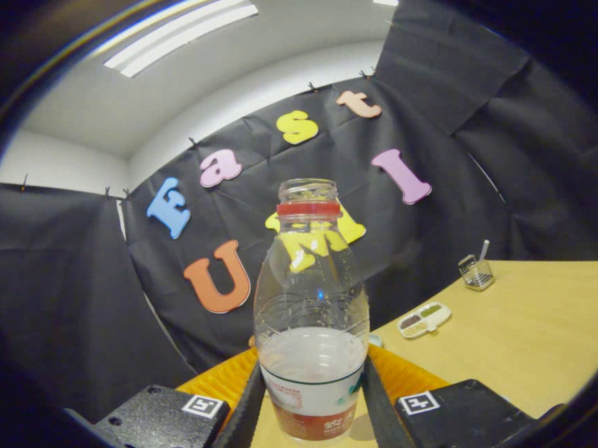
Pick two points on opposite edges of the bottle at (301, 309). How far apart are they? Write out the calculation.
Physical size ≈ 5.6 cm
Endpoints: (254, 311), (367, 307)
Apparent size = √((367 − 254)² + (311 − 307)²) = 113 px
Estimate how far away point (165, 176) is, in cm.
104.8
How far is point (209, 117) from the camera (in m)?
1.135
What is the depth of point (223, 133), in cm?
103.1
